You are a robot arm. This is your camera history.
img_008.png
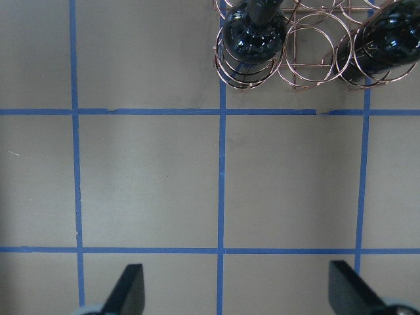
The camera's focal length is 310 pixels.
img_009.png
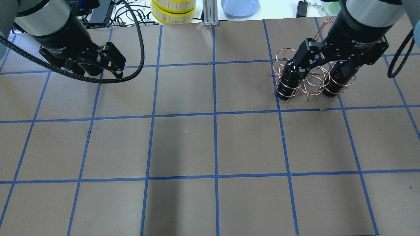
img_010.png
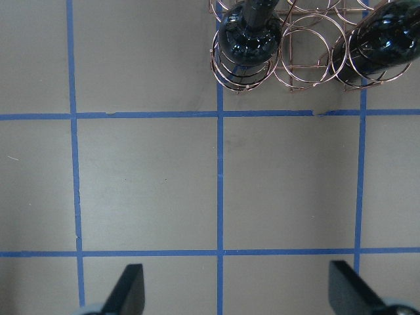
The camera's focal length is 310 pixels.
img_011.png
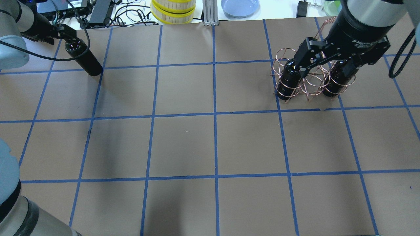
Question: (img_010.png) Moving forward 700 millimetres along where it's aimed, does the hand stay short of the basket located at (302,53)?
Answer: No

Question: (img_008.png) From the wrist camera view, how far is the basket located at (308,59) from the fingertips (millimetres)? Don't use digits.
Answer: Four hundred twenty-nine millimetres

